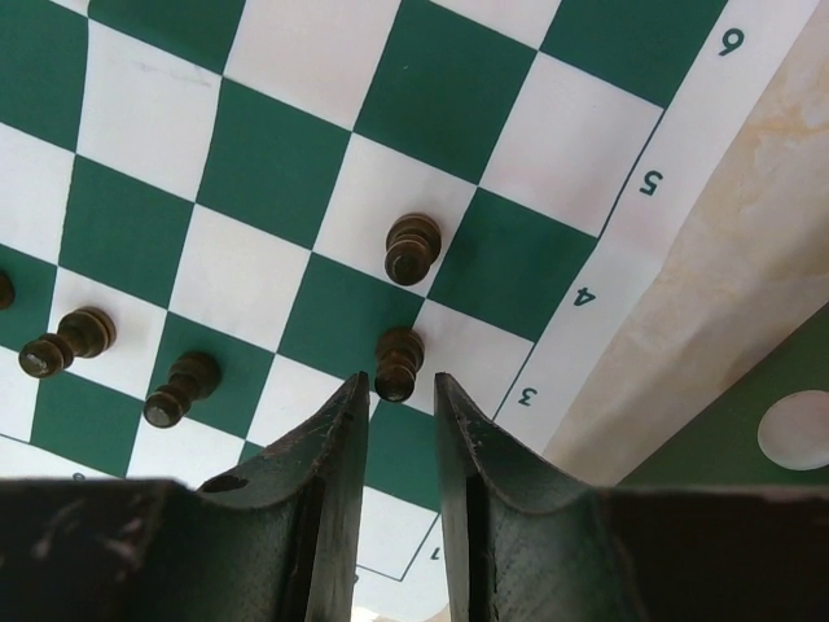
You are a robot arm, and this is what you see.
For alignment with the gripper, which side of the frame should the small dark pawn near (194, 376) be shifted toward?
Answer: right
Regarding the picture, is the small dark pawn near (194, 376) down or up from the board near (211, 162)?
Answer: down
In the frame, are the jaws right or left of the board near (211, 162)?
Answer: right
